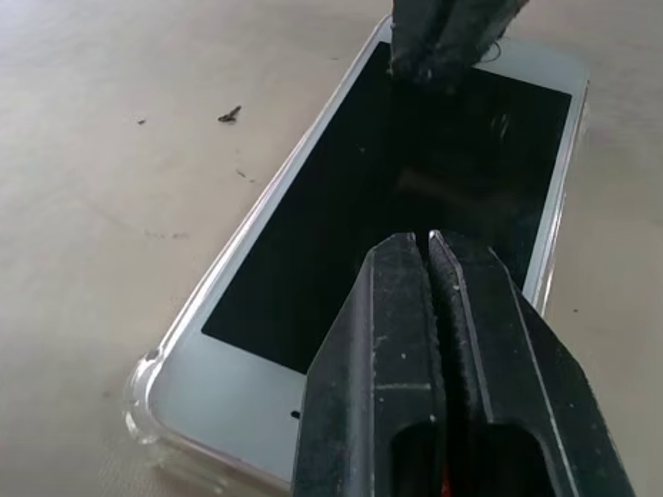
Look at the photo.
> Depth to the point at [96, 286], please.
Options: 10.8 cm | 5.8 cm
10.8 cm
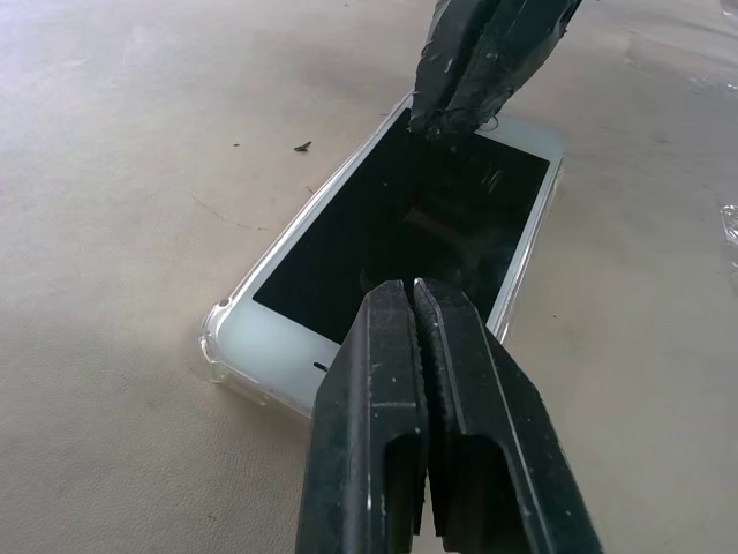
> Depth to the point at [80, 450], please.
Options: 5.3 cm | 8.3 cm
8.3 cm
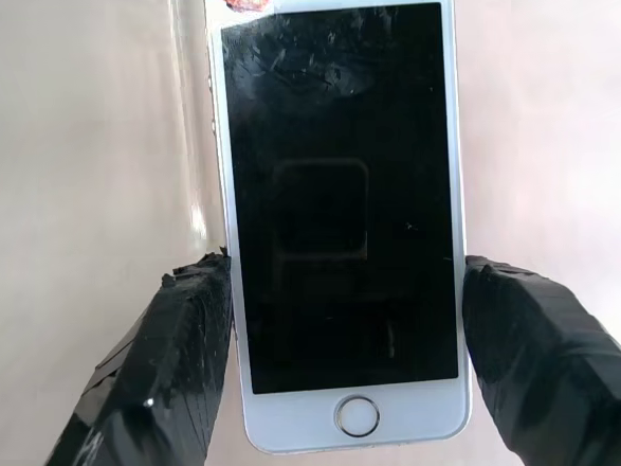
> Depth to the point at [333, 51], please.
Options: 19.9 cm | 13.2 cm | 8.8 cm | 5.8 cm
8.8 cm
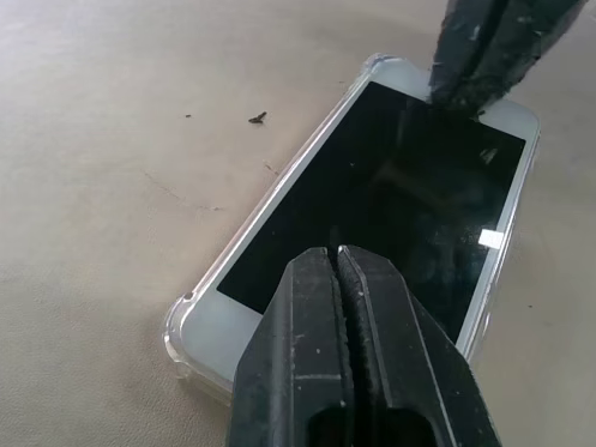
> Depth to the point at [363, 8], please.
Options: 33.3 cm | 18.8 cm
18.8 cm
